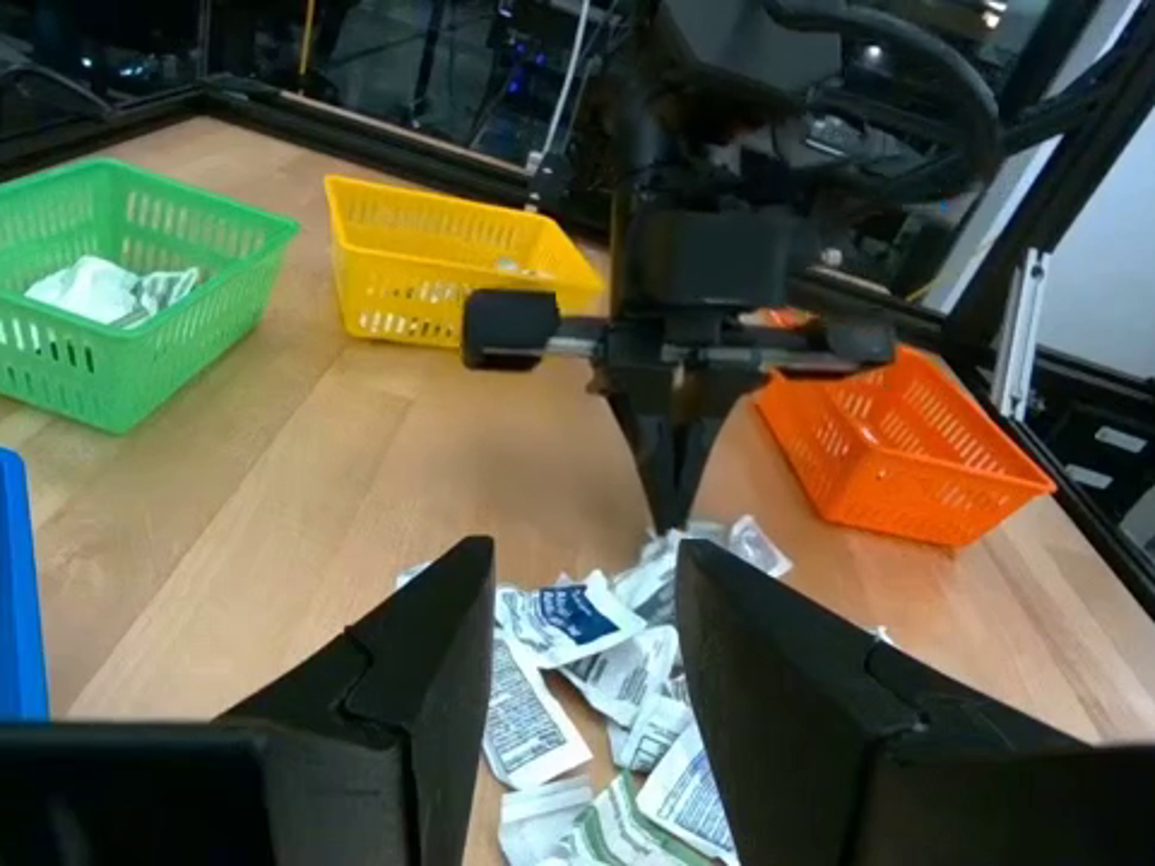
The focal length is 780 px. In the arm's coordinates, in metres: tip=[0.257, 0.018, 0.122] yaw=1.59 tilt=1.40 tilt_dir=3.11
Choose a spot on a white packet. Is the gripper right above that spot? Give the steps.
White packet: pixel (564, 624)
Spot straight below the gripper: below the image
Error right in the image ≈ 0.046 m
Error up in the image ≈ 0.122 m
Image right, in the arm's axes = (cos(yaw), sin(yaw)) = (cos(1.59), sin(1.59)) = (-0.019, 1.000)
Image up, in the arm's axes = (-sin(yaw), cos(yaw)) = (-1.000, -0.019)
Move = error right × image right + error up × image up = 0.046 × (-0.019, 1.000) + 0.122 × (-1.000, -0.019) = (-0.123, 0.044) m
Target = tip + move = (0.257, 0.018) + (-0.123, 0.044) = (0.134, 0.062) m
Distance to move = √((-0.123)² + 0.044²) = 0.131 m
Lined up (within 0.02 m)? 0.131 ≥ 0.02, so no
